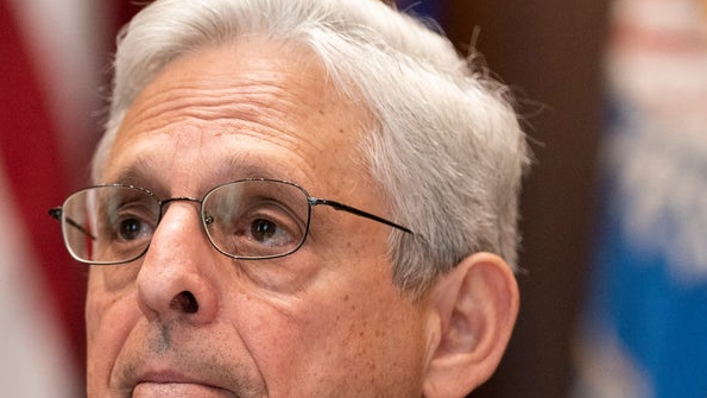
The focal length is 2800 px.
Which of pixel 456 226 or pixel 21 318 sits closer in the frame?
pixel 456 226

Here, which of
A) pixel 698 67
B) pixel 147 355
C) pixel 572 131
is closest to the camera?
pixel 147 355

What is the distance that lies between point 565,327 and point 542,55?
64 cm

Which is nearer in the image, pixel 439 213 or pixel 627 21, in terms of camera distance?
pixel 439 213

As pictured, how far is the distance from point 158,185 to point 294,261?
9.3 inches

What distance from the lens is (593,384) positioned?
5.70m

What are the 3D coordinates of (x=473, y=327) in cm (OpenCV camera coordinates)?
(17, 18, 402)

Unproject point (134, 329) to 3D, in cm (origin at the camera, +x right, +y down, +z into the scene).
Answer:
(-27, 16, 351)

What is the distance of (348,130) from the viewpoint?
145 inches

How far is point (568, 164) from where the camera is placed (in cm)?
645

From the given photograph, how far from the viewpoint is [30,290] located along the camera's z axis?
6.13 m

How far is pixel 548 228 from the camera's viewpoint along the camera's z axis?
21.1ft

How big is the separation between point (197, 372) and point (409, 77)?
0.62m

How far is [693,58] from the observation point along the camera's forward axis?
18.0 ft

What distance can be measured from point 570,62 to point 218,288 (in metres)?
3.13

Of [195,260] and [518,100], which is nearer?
[195,260]

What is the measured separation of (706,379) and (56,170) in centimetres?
156

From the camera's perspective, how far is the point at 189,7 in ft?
12.8

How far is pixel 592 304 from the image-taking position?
578 cm

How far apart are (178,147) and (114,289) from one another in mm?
206

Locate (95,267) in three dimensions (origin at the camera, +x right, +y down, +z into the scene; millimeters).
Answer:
(-351, 94, 3805)

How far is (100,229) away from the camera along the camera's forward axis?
12.6 ft

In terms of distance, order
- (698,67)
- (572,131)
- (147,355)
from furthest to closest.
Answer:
(572,131), (698,67), (147,355)
